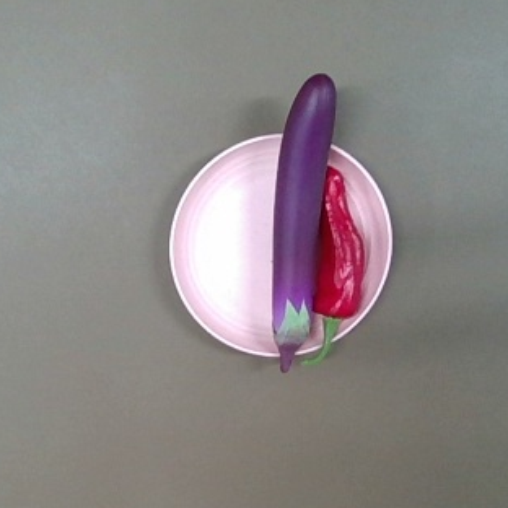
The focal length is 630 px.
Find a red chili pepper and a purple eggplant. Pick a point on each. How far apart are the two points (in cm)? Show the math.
Red chili pepper: pixel (342, 249), depth ≈ 54.7 cm
Purple eggplant: pixel (313, 111), depth ≈ 48.7 cm
Gap across the image ≈ 10.5 cm
Depth gap = 54.7 - 48.7 = 6.0 cm
Distance = √(gap across the image² + depth gap²) = √(10.5² + 6.0²) = 12.1 cm
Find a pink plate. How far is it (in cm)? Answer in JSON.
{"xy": [223, 217], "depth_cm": 57.7}
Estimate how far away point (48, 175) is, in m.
0.58
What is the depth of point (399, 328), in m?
0.60
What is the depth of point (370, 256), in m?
0.57
